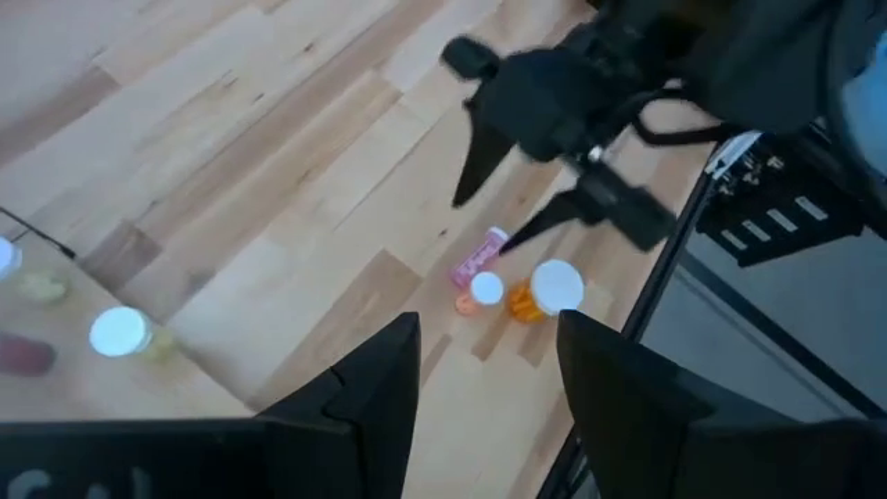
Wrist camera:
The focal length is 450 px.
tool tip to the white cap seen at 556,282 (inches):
10.5
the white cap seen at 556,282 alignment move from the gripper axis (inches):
right by 3.0, then down by 3.6
